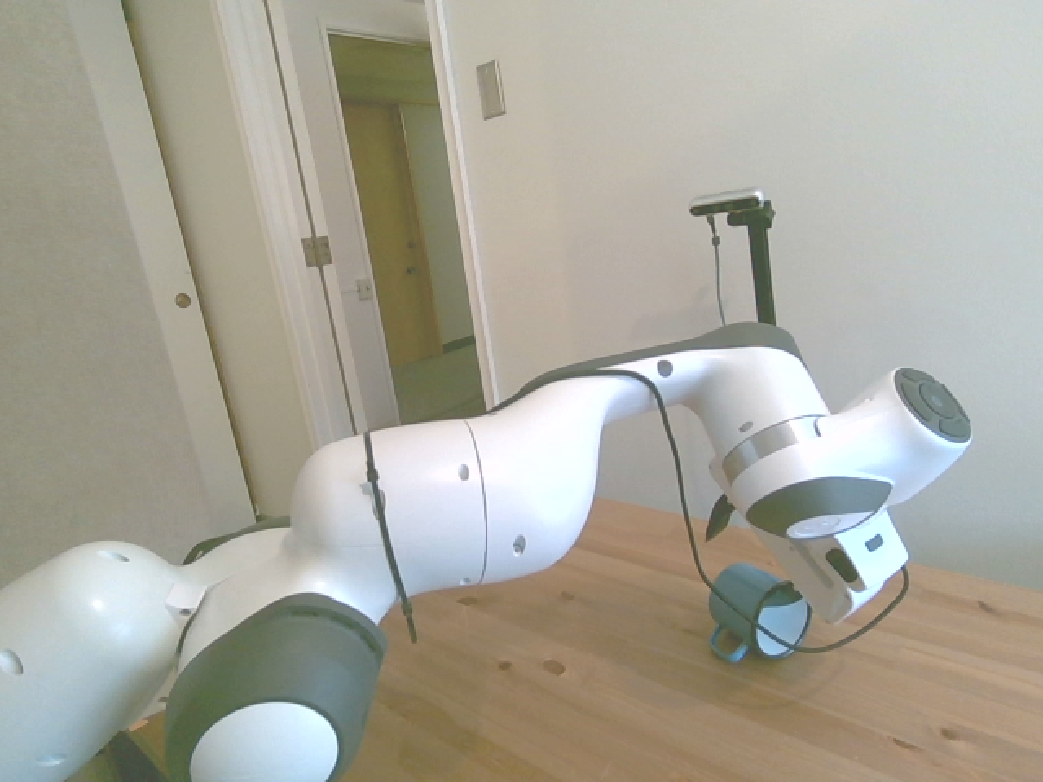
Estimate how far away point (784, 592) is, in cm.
67.1
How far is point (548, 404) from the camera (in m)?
0.437
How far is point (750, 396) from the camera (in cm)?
49.9
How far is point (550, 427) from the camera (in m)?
0.418
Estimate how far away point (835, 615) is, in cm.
60.5
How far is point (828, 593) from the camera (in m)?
0.607
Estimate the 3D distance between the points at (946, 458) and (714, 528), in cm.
30.8
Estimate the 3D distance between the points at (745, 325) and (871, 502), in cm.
16.4
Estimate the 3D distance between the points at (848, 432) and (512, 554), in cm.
26.4
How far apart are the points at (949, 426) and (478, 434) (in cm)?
33.6
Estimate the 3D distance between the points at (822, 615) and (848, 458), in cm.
23.8
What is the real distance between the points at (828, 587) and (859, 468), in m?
0.197
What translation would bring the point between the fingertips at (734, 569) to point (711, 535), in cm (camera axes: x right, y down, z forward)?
-2.6, -4.0, 0.0
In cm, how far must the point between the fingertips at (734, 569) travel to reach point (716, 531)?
5.2
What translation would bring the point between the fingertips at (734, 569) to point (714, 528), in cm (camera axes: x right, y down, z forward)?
-2.5, -4.9, -0.9
